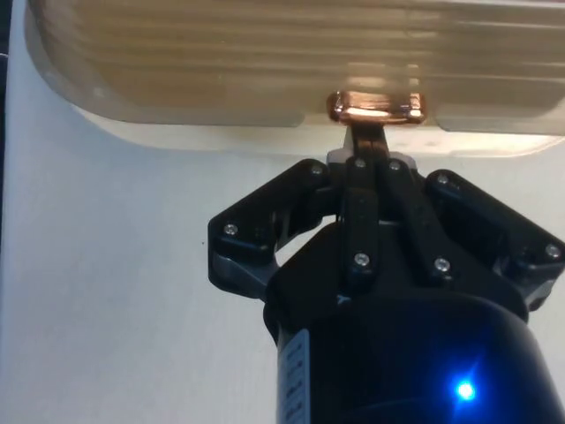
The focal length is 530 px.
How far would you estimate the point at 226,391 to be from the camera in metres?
0.578

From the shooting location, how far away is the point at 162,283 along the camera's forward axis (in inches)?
20.80

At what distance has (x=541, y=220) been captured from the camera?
52.0 centimetres

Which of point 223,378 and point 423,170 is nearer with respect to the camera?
point 423,170

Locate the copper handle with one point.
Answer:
(376, 107)

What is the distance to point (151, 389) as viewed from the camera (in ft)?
1.876

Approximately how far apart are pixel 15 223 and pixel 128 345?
6.39 inches

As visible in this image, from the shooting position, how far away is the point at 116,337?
54.8 centimetres

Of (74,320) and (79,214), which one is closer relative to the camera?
(79,214)

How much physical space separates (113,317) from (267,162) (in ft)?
0.725

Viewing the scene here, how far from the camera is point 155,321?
0.543m

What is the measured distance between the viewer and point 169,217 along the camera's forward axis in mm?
504

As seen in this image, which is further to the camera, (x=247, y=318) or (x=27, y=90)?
(x=247, y=318)

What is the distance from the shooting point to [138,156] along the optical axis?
482 millimetres

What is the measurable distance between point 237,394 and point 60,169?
0.293 meters

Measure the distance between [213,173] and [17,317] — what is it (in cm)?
24.6

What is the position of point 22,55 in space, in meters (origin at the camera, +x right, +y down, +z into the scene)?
(-0.215, -0.137, 0.446)

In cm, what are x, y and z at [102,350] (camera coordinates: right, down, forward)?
(-18.5, 13.2, 55.2)
